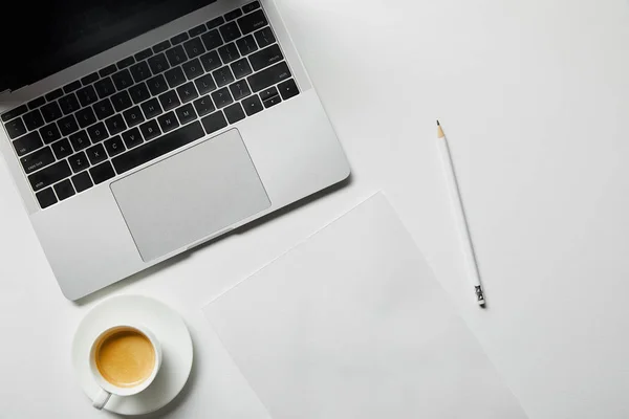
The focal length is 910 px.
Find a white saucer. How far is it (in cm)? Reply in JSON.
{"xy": [164, 334], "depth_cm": 89.7}
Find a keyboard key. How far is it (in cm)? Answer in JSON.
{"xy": [158, 147], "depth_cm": 89.1}
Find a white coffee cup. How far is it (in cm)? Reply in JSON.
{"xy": [108, 383], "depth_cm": 86.6}
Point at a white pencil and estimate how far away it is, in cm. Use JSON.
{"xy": [460, 217], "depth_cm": 89.8}
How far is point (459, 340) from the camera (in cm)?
89.2
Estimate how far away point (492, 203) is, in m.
0.906
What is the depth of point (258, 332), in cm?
89.8
